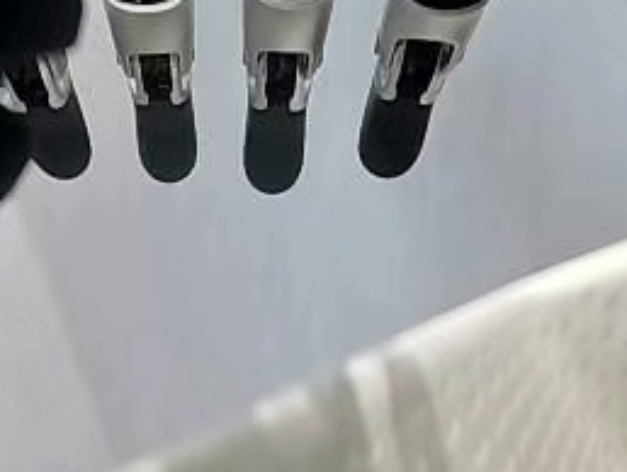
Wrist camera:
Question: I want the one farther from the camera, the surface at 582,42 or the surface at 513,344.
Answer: the surface at 582,42

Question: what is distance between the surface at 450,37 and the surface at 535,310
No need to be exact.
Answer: 61 mm

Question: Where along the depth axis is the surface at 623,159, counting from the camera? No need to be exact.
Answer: 564 mm

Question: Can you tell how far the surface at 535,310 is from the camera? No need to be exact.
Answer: 168 mm

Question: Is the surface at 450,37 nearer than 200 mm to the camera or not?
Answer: yes

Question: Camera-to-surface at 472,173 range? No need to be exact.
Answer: 647 mm

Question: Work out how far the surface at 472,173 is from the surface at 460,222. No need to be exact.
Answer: 40 mm

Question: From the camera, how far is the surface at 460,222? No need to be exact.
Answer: 658 mm

